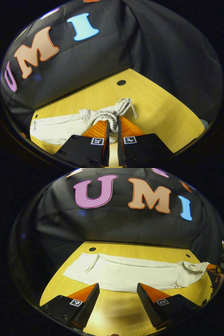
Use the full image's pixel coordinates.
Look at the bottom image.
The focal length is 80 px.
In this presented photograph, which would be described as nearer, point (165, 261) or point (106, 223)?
point (165, 261)

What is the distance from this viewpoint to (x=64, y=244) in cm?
61.6

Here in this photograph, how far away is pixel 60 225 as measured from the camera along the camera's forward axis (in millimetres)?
506

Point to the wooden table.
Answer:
(118, 312)

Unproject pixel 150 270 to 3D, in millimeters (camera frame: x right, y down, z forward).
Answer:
(196, 108, 334)

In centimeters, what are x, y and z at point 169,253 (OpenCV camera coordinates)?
(44.0, 0.9, 45.6)

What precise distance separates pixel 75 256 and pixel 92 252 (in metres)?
0.13

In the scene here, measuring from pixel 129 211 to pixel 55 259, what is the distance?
804 mm

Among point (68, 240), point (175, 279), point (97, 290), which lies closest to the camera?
point (97, 290)

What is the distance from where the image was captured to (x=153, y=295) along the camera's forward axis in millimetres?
85

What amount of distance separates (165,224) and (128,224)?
0.27 m

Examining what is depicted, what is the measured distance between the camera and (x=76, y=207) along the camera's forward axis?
1.322ft

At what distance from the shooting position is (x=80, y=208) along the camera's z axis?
407 mm

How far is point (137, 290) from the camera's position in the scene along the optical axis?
0.13 meters

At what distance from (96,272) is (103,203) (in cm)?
45.6

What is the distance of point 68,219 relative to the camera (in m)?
0.48

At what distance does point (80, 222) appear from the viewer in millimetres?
504
